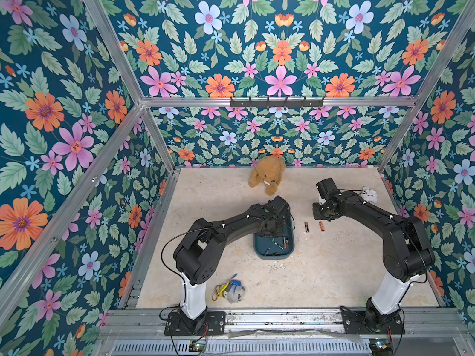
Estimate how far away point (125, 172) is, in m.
0.89
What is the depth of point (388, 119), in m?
1.05
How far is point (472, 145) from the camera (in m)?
0.72
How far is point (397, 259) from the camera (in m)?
0.49
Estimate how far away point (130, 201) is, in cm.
92.4
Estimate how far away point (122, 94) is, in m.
0.86
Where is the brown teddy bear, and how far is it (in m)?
(268, 172), 0.978 m
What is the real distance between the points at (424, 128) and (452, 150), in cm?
18.5
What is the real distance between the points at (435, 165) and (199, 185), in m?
1.07
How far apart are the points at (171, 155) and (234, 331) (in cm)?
91.6
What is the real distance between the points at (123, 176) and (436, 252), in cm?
129.9
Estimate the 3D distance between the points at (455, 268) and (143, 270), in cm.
119.6
